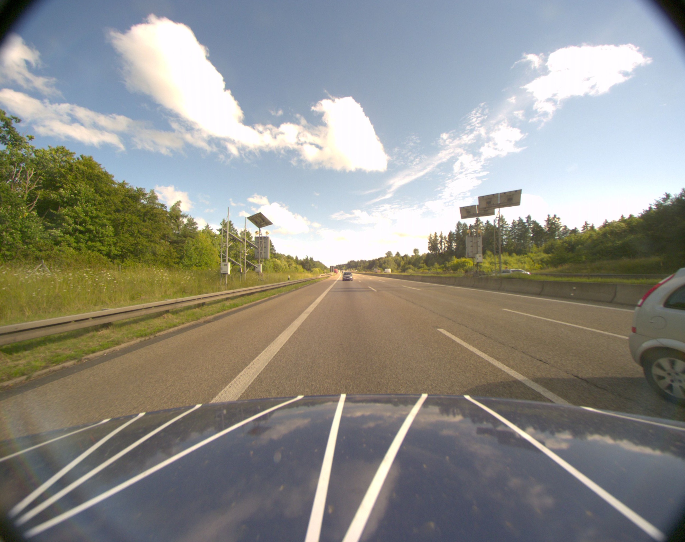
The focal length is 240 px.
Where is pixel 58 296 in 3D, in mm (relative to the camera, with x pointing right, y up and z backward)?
(-9809, -761, -8262)

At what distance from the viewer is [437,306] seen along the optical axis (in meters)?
10.9

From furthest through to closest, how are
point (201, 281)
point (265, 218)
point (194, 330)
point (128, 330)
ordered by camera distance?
point (265, 218)
point (201, 281)
point (194, 330)
point (128, 330)

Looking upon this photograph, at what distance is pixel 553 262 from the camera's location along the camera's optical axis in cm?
5042

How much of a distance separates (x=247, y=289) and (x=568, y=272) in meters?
42.4

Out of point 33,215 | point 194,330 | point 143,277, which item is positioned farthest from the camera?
point 33,215

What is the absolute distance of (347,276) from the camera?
139 feet

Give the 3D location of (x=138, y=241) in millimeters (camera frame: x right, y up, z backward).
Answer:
(-34557, 5431, -40529)

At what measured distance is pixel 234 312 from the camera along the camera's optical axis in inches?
416

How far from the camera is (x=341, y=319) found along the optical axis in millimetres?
8435

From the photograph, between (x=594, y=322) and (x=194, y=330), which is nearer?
(x=594, y=322)

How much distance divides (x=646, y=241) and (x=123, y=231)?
7263 cm

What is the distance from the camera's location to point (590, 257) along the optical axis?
41.4 metres

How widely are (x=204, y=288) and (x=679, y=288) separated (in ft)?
53.6

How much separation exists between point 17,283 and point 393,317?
11896mm

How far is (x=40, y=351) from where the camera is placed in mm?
4734

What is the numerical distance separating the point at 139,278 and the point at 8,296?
4.76 metres

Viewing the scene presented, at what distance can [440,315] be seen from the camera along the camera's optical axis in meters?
8.72

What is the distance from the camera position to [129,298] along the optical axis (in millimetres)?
10307

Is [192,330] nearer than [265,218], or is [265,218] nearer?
[192,330]

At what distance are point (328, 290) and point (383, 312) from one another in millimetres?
12371

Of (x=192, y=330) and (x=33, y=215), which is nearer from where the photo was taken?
(x=192, y=330)

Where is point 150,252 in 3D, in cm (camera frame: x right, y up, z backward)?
(-4031, 445, -5006)
